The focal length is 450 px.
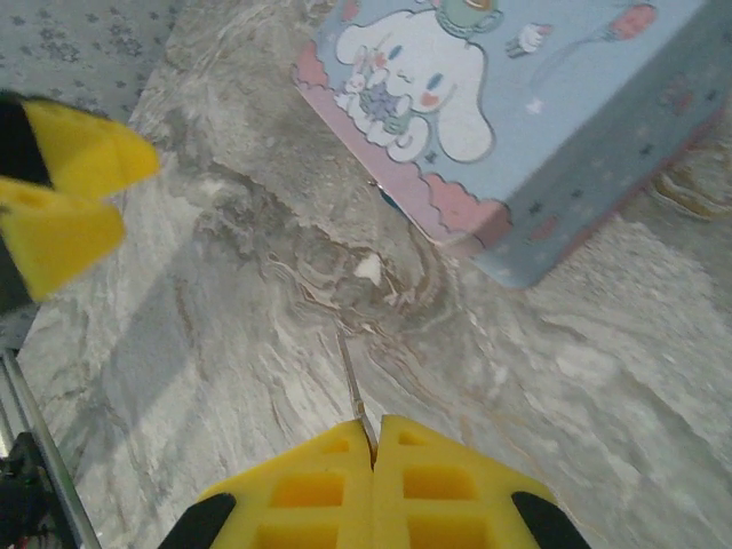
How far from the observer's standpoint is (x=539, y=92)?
156 mm

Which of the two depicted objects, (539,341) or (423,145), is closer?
(423,145)

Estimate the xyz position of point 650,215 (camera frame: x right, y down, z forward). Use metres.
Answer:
(0.123, -0.026, 0.192)

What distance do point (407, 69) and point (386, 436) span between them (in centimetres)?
17.0

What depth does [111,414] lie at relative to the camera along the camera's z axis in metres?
0.41

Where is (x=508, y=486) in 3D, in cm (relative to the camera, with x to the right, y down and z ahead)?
(2.1, 3.1, 6.5)

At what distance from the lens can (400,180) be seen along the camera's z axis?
0.18m

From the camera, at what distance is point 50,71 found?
603 mm

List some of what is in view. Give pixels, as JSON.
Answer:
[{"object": "thin key", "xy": [352, 383]}]

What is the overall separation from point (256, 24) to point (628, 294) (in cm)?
46.0

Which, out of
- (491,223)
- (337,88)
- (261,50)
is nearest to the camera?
(491,223)

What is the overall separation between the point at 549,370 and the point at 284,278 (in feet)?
0.63

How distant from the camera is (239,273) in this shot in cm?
35.7

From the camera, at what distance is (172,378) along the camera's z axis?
371 millimetres

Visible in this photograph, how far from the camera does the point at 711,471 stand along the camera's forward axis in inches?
6.13

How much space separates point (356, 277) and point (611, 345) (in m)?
0.15

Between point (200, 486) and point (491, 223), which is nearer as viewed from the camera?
point (491, 223)

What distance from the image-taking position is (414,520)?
58mm
